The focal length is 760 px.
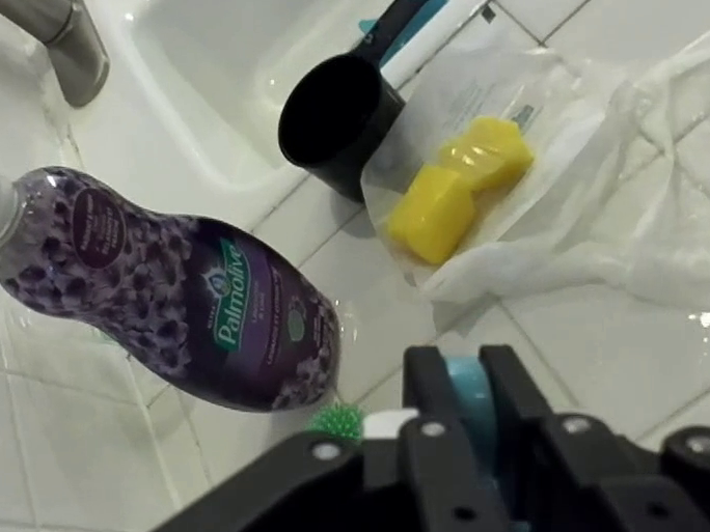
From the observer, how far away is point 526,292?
41.3 cm

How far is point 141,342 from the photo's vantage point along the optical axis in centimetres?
36.5

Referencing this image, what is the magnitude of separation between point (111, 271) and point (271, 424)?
188 millimetres

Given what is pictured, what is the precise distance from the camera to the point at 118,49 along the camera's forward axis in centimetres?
74.9

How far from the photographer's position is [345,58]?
46.8 cm

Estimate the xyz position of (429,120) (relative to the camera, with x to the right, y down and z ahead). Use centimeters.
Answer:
(4.4, -8.6, 45.9)

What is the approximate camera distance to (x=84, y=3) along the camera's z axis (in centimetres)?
81.5

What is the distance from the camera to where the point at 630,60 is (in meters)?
0.430

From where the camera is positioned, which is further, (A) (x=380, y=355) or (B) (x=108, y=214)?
(A) (x=380, y=355)

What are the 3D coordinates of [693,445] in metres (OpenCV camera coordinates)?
(0.053, 0.028, 0.121)

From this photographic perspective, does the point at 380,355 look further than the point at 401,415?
Yes

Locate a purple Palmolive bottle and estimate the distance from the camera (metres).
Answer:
[196,300], 0.379 metres

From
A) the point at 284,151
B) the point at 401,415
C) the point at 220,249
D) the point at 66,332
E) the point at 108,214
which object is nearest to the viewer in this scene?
the point at 401,415

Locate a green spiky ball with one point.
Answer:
[337, 420]

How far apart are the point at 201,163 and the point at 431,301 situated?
268mm

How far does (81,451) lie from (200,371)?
139 millimetres

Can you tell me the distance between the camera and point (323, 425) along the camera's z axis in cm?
41.5

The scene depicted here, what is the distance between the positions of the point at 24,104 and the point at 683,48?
1.994 ft

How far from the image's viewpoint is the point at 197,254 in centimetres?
38.5
